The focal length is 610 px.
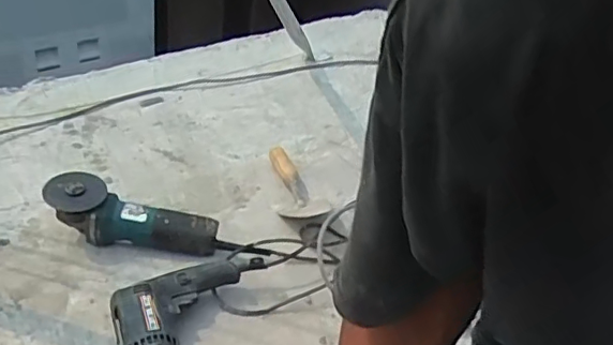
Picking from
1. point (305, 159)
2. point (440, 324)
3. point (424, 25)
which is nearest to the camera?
point (424, 25)

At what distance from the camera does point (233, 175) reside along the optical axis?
1.235m

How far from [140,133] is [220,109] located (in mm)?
214

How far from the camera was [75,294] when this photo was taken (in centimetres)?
89.0

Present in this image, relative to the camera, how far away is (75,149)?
4.109ft

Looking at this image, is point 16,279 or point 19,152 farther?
point 19,152

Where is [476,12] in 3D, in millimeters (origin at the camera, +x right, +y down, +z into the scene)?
(61, -58, 229)

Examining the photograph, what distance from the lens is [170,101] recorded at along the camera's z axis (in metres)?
1.485

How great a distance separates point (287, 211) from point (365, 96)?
592 millimetres

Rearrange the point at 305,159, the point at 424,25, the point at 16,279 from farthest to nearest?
the point at 305,159 > the point at 16,279 > the point at 424,25

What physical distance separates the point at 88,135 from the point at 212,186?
335 mm

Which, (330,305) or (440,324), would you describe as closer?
(440,324)

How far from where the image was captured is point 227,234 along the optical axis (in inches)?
42.07

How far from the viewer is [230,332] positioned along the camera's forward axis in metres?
0.870

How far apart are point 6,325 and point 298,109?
2.855ft

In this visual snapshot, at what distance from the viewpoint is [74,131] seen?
131.1 cm

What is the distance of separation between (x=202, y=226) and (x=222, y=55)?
932 millimetres

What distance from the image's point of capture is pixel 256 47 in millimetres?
1838

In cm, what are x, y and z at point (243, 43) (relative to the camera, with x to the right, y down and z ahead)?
(-19.3, -39.6, 187.7)

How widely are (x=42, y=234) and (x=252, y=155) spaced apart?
474 millimetres

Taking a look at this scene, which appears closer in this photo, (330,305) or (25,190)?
(330,305)

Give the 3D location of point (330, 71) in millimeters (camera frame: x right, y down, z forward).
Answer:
(66, -285, 1743)

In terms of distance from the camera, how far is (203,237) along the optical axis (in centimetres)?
97.4
